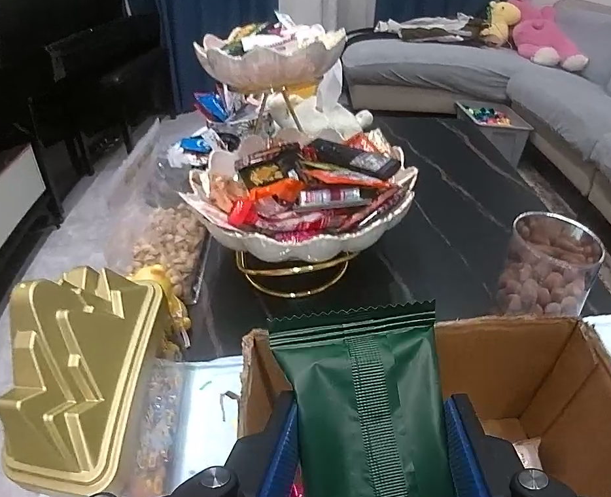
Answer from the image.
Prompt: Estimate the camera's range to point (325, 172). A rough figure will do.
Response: roughly 45 cm

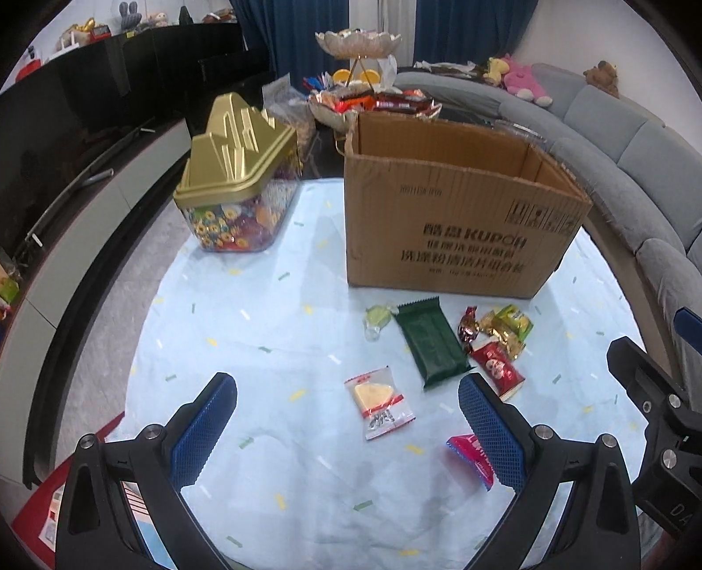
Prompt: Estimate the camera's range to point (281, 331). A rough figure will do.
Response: roughly 26 cm

